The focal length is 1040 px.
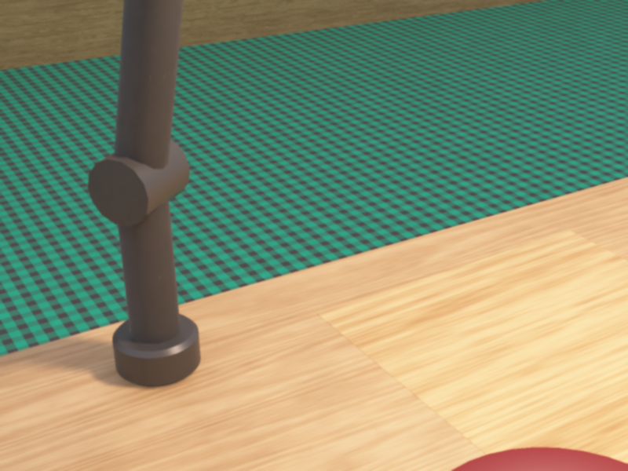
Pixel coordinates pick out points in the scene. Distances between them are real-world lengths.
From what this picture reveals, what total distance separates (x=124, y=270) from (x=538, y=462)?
1.169 feet

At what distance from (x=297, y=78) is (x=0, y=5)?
1.075 metres

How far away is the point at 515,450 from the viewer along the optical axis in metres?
0.766

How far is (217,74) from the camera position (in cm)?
364.9

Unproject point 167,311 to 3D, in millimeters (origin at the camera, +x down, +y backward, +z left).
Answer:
(62, -860, 120)

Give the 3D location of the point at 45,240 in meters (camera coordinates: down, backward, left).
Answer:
(0.012, -2.519, 0.648)

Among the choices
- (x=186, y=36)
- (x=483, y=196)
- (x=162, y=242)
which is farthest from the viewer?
(x=186, y=36)

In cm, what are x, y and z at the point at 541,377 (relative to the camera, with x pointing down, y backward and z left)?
(11.9, -87.3, -19.0)

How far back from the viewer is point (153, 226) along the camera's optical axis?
32.35 inches

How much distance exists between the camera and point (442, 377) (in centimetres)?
87.6

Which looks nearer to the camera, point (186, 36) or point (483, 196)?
point (483, 196)

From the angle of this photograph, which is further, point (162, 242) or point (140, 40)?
point (162, 242)

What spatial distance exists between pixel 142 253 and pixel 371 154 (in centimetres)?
217.5

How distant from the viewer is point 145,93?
762 mm

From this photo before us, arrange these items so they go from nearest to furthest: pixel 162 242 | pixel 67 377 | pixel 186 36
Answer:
pixel 162 242 → pixel 67 377 → pixel 186 36

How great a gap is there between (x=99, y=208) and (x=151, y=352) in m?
0.129

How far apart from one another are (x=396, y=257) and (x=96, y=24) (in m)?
2.982

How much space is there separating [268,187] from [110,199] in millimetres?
1975

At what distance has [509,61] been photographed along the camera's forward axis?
3722 mm

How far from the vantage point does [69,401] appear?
85.6cm

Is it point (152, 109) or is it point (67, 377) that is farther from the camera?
point (67, 377)

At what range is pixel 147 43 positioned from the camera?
0.743 m

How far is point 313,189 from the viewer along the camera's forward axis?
2758 mm
